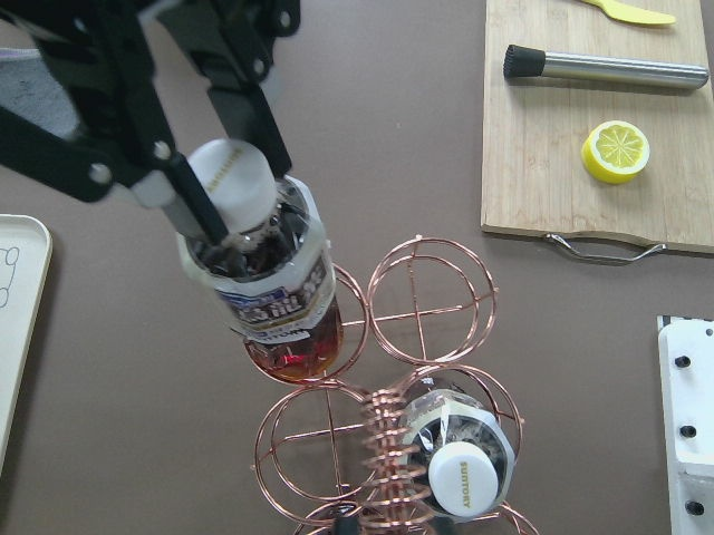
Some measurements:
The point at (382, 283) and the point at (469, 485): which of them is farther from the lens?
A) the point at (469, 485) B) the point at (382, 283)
B)
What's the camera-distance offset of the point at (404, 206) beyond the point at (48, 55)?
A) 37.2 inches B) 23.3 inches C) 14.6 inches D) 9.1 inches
C)
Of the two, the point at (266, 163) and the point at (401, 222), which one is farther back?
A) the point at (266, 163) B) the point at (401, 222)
B)
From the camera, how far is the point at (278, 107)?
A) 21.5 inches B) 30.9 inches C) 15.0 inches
A)
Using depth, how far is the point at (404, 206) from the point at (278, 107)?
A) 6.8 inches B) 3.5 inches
A)
